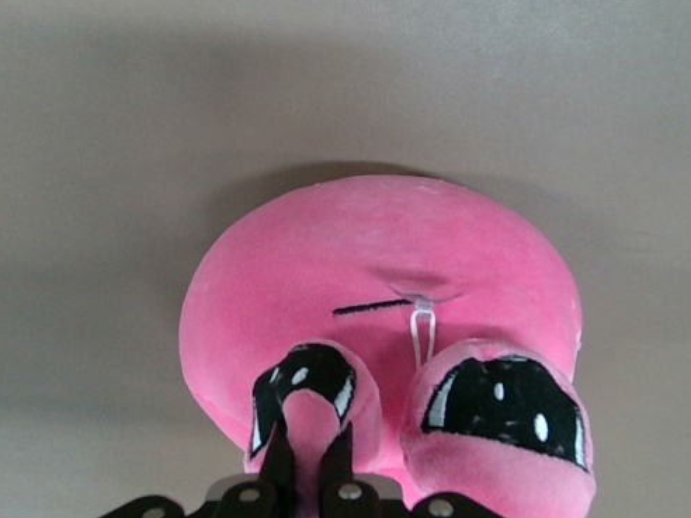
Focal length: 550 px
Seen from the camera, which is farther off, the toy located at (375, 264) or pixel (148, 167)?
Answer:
pixel (148, 167)
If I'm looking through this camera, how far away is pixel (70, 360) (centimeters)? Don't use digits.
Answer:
thirty-five centimetres
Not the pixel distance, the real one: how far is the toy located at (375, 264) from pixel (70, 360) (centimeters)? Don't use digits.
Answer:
twenty-five centimetres
